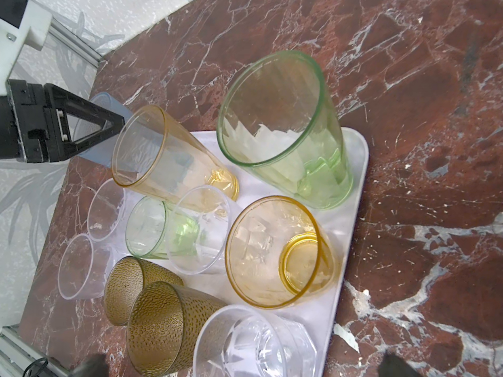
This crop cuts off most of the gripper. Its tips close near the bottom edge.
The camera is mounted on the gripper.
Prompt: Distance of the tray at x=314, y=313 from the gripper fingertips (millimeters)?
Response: 192 millimetres.

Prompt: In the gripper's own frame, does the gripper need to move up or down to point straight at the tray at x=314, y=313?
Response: Down.

